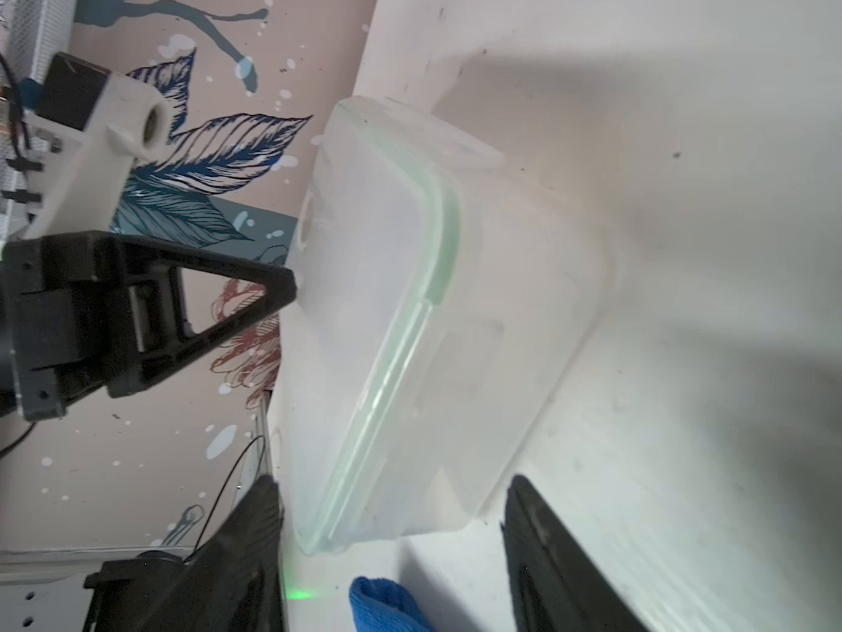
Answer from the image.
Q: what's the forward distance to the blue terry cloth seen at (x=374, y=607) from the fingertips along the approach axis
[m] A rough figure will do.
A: Around 0.04 metres to go.
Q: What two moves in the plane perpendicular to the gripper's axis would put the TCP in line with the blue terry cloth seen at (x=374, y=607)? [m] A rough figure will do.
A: You'd move 0.01 metres to the left and 0.14 metres down.
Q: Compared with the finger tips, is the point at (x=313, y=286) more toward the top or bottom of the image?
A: The point at (x=313, y=286) is nearer the top of the image than the finger tips.
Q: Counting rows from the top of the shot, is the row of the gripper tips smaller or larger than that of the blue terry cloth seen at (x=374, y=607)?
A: The row number is smaller for the gripper tips.
